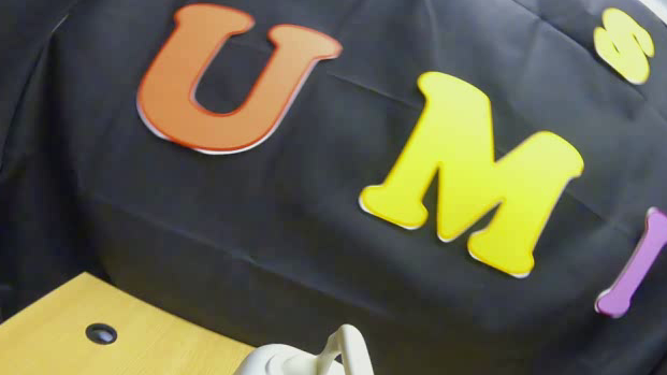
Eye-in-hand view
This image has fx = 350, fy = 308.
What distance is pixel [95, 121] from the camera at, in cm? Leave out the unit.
49.1
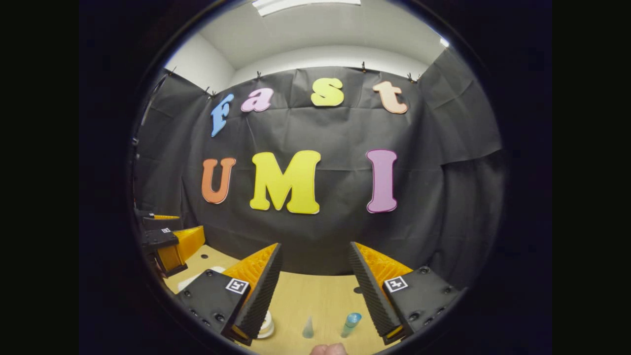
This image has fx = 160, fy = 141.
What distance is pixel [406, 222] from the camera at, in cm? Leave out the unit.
69.1
